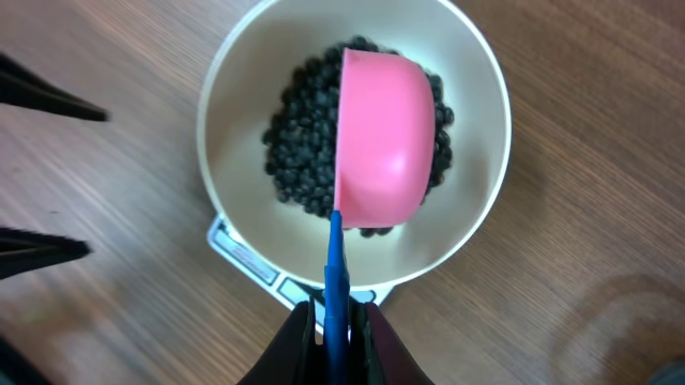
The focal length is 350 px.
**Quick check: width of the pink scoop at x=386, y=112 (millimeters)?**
Approx. 43 mm.

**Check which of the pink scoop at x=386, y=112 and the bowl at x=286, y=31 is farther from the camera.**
The bowl.

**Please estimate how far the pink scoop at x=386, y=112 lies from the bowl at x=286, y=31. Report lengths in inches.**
Approx. 4.0 in.

